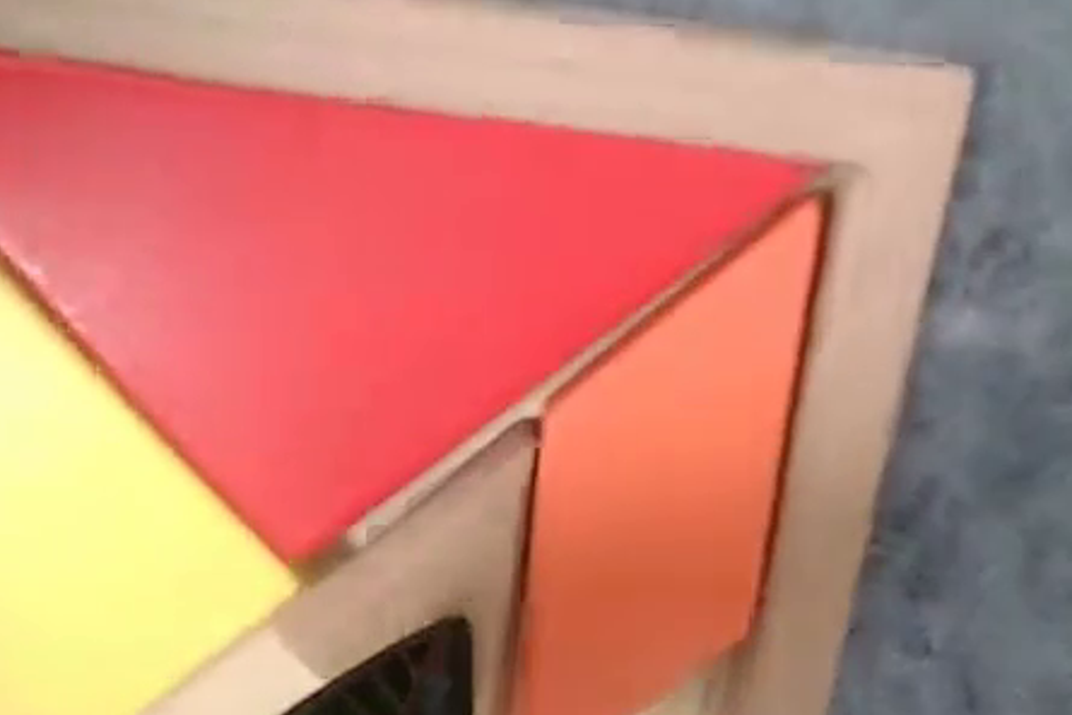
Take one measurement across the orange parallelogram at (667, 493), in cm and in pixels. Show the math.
Physical span ≈ 2.7 cm
Edge pixels: (536, 471), (776, 513)
Apparent span = √((776 - 536)² + (513 - 471)²) = 244 px
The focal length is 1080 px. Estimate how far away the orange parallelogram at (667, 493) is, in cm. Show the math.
Depth = focal length × physical span / apparent span = 1080 × 2.7 / 244 = 12.0 cm
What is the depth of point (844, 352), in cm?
11.6
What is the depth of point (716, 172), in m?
0.110
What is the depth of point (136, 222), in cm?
11.0
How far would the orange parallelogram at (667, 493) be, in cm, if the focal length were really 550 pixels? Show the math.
Depth = focal length × physical span / apparent span = 550 × 2.7 / 244 = 6.1 cm
